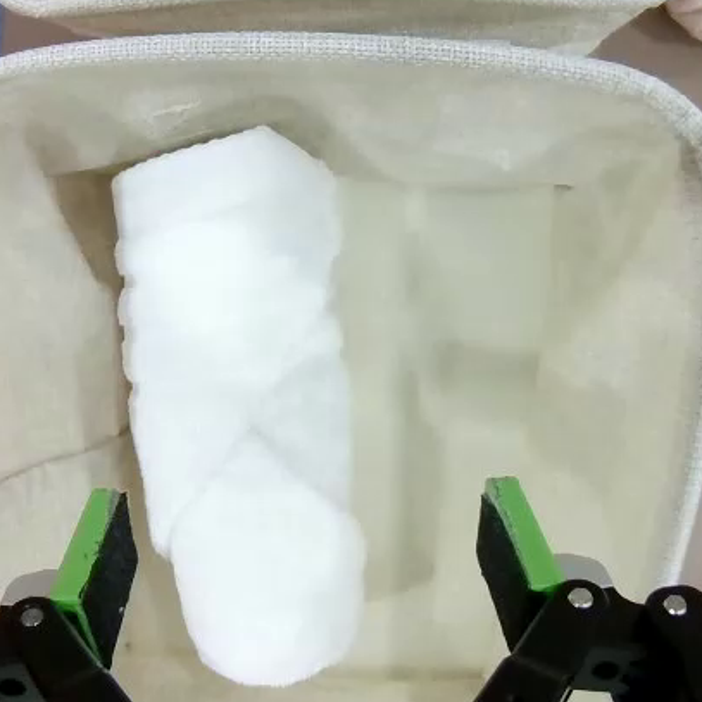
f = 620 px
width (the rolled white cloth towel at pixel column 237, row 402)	8.3 centimeters
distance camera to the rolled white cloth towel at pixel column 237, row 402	21.7 centimeters
